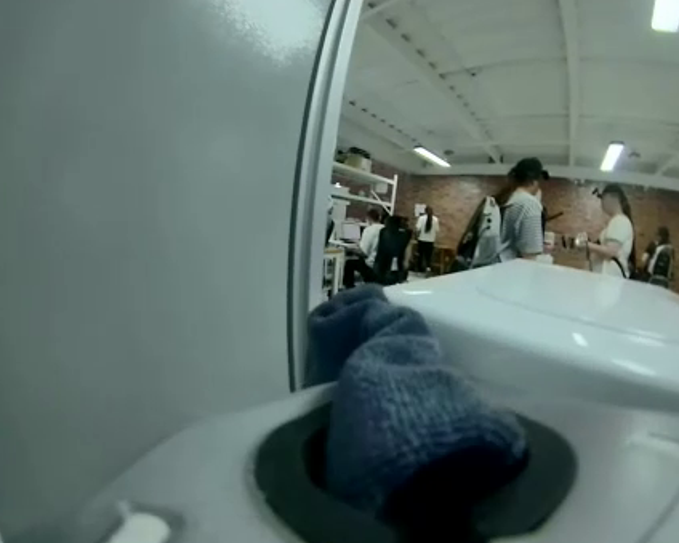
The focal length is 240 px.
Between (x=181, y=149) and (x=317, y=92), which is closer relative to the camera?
(x=181, y=149)

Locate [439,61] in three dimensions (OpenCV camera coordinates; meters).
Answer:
(0.894, -2.114, 1.777)

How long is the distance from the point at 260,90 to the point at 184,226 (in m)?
0.162

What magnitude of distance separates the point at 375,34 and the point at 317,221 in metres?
2.155

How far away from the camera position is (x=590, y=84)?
114.1cm

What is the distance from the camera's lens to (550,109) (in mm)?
1839

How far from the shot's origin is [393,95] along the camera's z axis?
260.9 centimetres

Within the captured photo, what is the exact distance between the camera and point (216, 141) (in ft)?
0.692

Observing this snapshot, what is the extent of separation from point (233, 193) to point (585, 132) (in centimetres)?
414.5

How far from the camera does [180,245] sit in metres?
0.209

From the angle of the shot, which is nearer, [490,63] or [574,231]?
[490,63]

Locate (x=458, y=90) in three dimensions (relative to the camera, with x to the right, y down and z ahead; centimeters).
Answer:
(130.9, -215.6, 217.2)

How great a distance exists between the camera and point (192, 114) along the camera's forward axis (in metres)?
0.185

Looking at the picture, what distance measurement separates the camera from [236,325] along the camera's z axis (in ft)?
0.898

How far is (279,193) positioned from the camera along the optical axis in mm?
284

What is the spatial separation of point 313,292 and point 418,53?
8.687ft

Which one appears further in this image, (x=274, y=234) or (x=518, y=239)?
(x=518, y=239)
